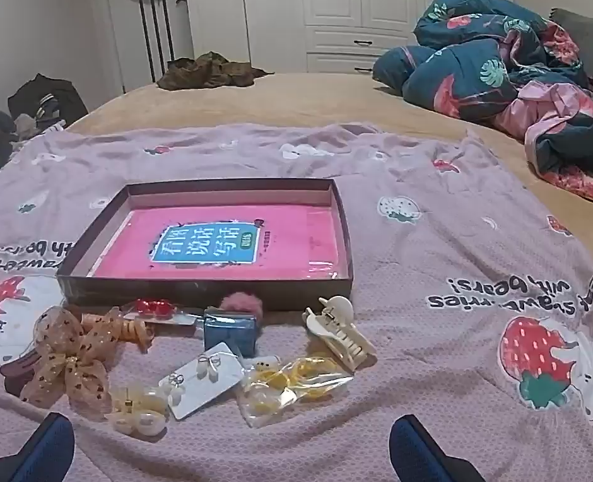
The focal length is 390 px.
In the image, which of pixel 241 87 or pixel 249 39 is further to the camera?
pixel 249 39

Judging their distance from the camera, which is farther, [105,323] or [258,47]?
[258,47]

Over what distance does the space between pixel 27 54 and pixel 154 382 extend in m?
2.792

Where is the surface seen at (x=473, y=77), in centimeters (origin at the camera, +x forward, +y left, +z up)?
(105.2, -56.5, 52.9)

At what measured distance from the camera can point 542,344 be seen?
318mm

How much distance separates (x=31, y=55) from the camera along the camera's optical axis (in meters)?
2.033

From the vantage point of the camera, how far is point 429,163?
2.157 feet

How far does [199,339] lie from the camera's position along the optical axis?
1.079 ft

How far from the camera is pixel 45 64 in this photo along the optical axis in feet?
7.199

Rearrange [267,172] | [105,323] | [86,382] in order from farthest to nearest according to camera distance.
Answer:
[267,172], [105,323], [86,382]

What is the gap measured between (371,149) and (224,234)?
39.4cm

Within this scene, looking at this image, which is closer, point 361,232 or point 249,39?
point 361,232

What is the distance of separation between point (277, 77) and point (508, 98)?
3.389ft

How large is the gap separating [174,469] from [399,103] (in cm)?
129.3

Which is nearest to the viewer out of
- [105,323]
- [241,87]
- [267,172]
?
[105,323]

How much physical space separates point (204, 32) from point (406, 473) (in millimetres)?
2933

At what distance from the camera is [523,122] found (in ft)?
3.083

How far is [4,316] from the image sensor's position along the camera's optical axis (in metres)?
0.337

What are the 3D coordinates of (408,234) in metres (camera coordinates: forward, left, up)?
(0.468, -0.139, 0.012)

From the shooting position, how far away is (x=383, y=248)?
17.50 inches

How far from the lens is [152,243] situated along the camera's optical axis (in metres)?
0.466

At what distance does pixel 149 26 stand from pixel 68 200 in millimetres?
3133

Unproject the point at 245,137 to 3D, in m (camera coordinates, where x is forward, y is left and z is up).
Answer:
(0.773, 0.098, 0.215)
